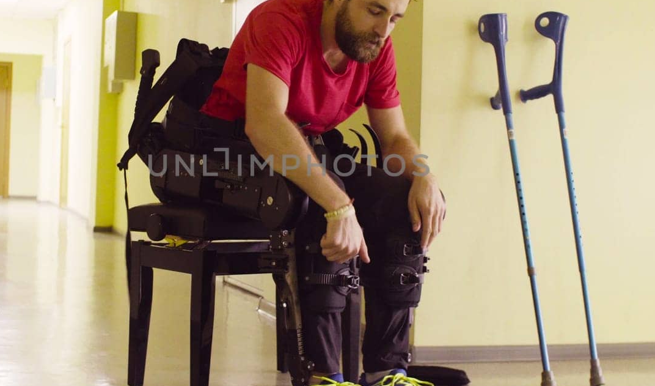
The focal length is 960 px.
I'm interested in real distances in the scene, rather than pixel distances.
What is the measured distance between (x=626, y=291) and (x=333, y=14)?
1.54m

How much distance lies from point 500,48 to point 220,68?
3.04 ft

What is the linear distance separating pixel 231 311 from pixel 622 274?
153 cm

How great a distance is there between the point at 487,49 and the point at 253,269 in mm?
1108

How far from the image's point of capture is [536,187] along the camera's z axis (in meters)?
2.96

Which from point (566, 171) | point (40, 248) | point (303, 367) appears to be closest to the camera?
point (303, 367)

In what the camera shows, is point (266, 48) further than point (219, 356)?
No

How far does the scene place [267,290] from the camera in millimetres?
3820

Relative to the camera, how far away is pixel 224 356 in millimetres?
2838

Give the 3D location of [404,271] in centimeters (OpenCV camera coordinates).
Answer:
(16, 16, 202)

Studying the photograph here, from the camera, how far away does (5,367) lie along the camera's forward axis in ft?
8.35

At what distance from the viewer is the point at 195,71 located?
7.26ft

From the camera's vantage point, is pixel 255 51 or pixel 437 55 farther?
pixel 437 55

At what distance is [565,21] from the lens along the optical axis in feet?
9.34

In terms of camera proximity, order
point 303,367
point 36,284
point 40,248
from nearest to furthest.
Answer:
point 303,367 → point 36,284 → point 40,248

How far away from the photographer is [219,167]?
6.93 ft

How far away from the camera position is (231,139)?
2.19 metres

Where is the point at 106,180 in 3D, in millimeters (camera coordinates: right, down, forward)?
(-1867, -103, 8077)

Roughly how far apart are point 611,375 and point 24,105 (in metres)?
12.7

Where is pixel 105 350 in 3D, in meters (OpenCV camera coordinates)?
(-0.66, 0.47, 2.84)

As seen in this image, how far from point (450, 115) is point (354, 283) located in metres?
1.05

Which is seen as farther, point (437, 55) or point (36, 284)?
point (36, 284)

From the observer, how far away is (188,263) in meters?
2.16
